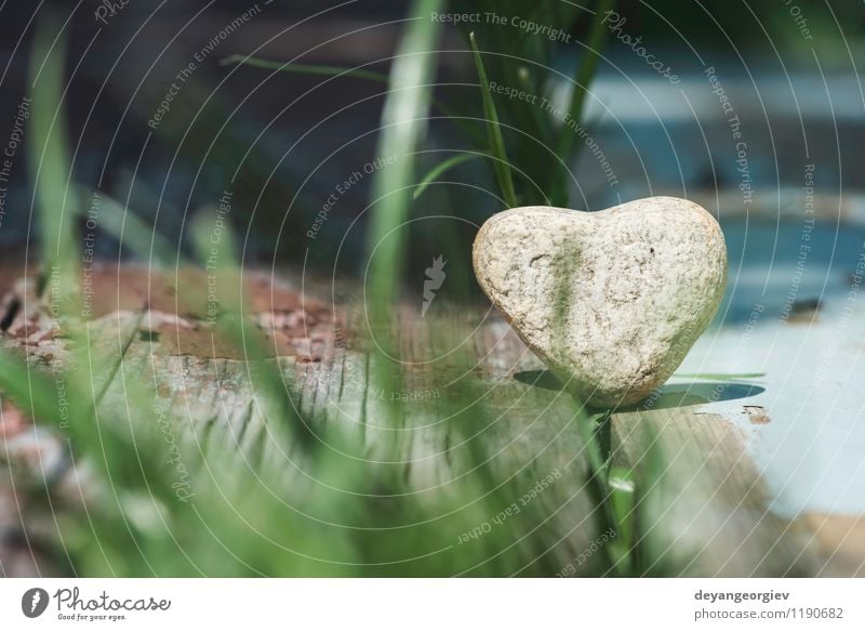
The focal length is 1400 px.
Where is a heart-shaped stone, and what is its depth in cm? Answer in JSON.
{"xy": [607, 288], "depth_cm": 30.1}
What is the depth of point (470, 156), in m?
0.32
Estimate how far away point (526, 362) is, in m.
0.31
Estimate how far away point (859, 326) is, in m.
0.32
